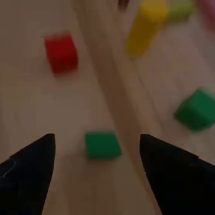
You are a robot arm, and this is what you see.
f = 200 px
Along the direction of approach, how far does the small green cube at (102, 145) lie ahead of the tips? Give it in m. 0.054 m.
